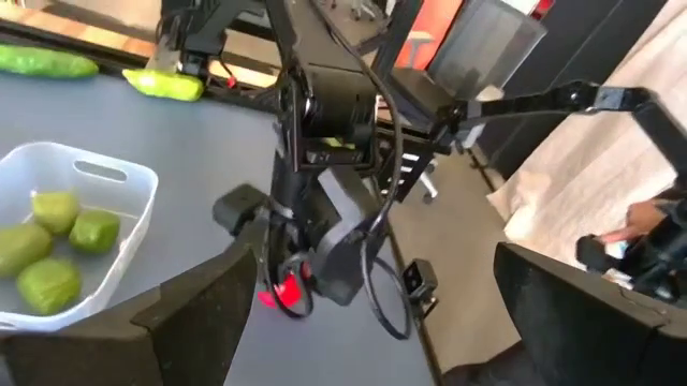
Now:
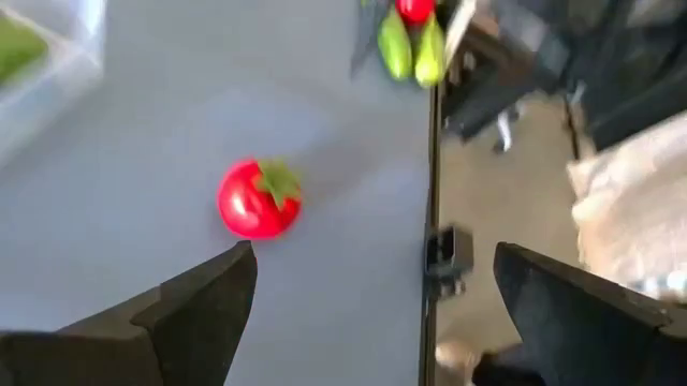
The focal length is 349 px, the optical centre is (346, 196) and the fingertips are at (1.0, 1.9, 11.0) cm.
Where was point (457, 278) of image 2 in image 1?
[431, 294]
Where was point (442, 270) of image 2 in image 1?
[419, 291]
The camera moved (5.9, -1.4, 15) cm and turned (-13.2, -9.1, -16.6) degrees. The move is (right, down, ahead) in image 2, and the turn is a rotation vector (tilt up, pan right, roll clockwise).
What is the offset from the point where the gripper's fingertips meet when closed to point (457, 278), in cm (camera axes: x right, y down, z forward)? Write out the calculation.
Same point in image 1: (431, 294)
Lens distortion: small
Corrected for the turn = (431, 294) rotated by (13.2, 9.1, 16.6) degrees = (466, 243)
Disparity in y = 243 − 278 = -35 px
Pixels from centre = 243 − 196 = 47 px
Depth = (focal length × move down − pixels from centre × move ahead) / disparity = (349 × (-1.4) − 47 × 15) / (-35) = (-488.6 − 705) / (-35) = -1193.6 / (-35) = 34.1 cm
Right of the camera = (x − centre x) × depth / focal length = (457 − 346) × 34.1 / 349 = 10.8 cm
Down from the camera = (y − centre y) × depth / focal length = (278 − 196) × 34.1 / 349 = 8.0 cm
Offset = (right, down, depth) − fingertips = (10.8, 8.0, 34.1) − (1.0, 1.9, 11.0) = (9.8, 6.1, 23.1) cm
Is that point where the fingertips would close? no
